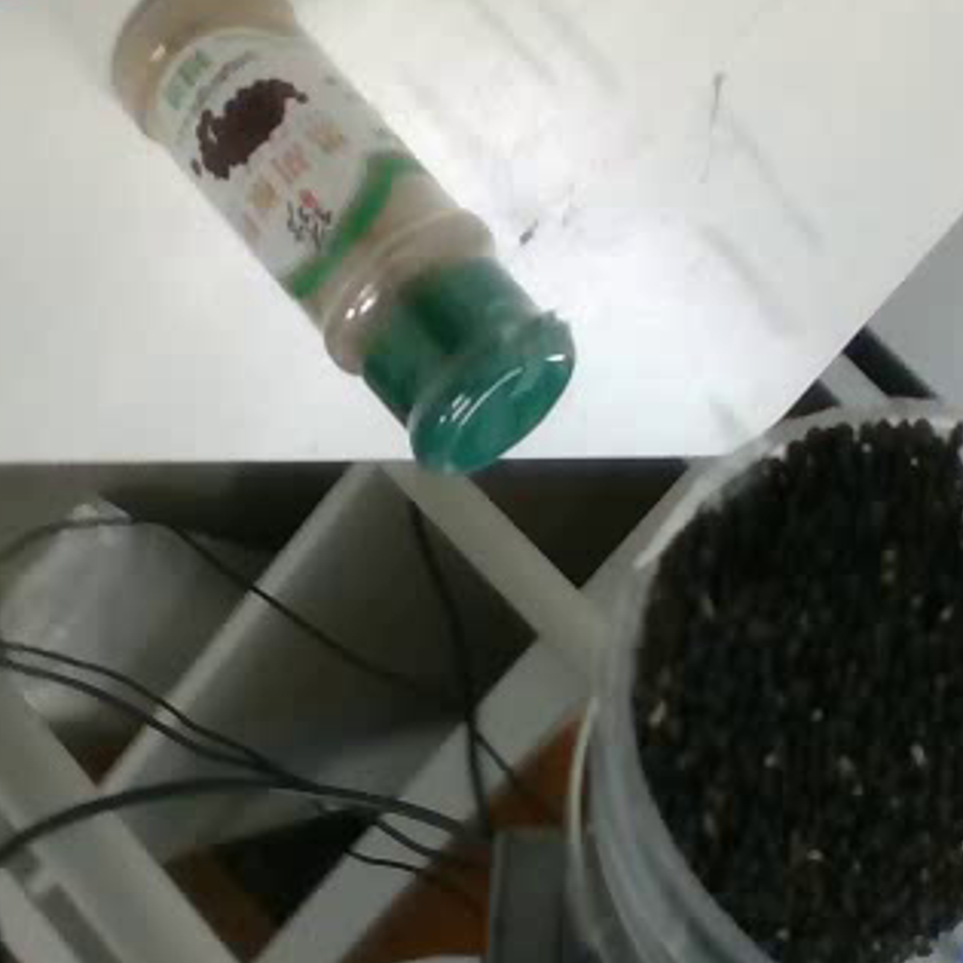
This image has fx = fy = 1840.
Q: where is the jar at column 392, row 270 relative to the green cap at column 466, row 362 in camera left/right, up/down, forward/back terms?
A: left: 1.3 centimetres, then up: 1.7 centimetres, then forward: 0.6 centimetres
Q: Check this for me: is the green cap at column 466, row 362 narrower than 7.2 centimetres? (yes/no)
A: yes
